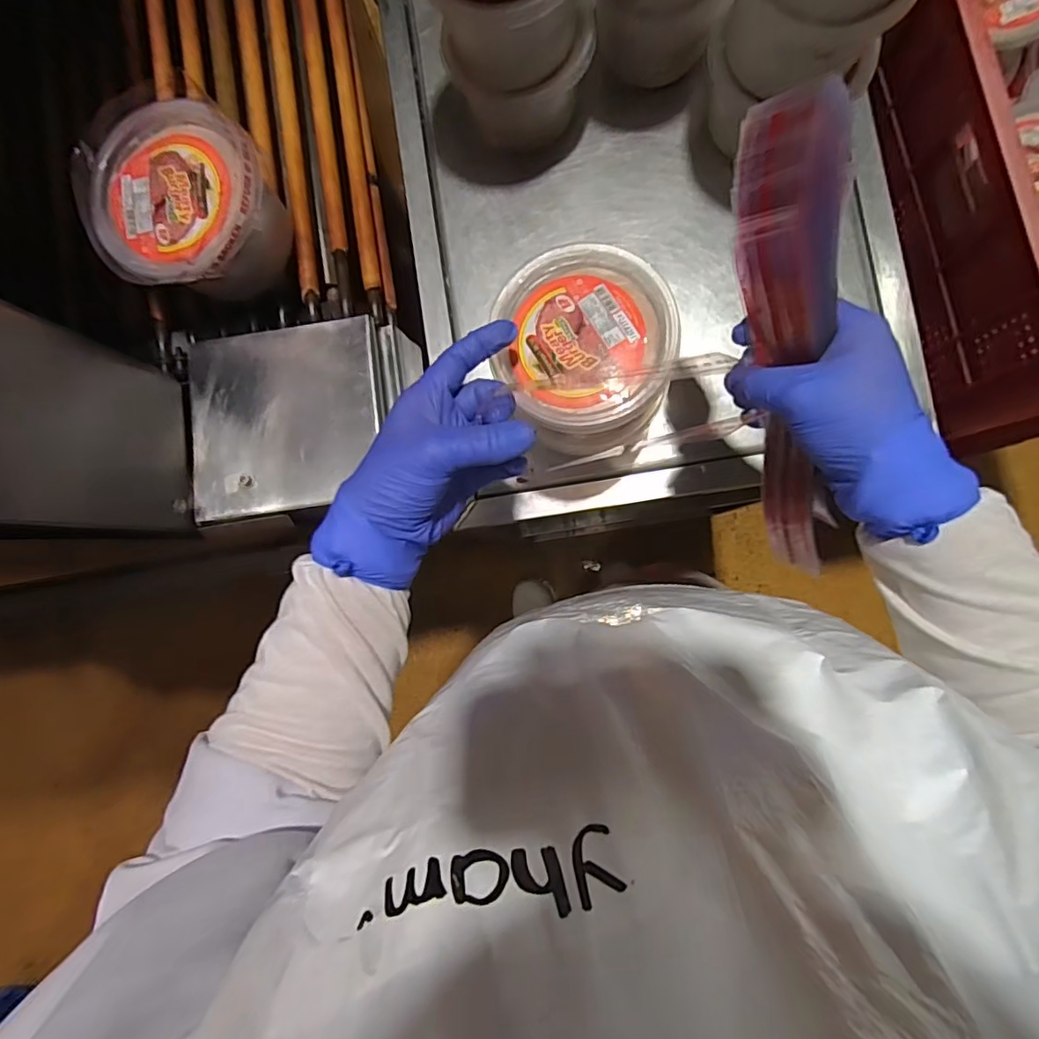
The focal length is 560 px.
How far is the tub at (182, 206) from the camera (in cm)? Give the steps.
Edges: (76, 204), (283, 204)
Real span ≈ 15.2 cm
Apparent span = 283 − 76 = 207 px
Depth = focal length × real span ÷ apparent span = 560 × 15.2 ÷ 207 = 41.1 cm
